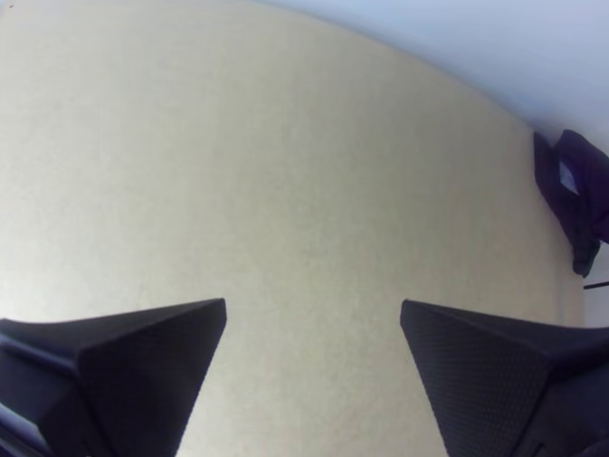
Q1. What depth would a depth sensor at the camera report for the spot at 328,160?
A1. Approx. 30.3 cm.

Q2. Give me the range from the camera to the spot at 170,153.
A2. Approx. 24.0 cm.

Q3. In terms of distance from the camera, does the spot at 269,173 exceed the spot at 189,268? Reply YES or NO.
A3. YES.

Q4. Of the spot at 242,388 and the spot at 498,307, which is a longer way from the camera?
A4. The spot at 498,307.

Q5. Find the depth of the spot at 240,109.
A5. Approx. 27.6 cm.

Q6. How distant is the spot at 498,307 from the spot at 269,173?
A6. Approx. 35.6 cm.

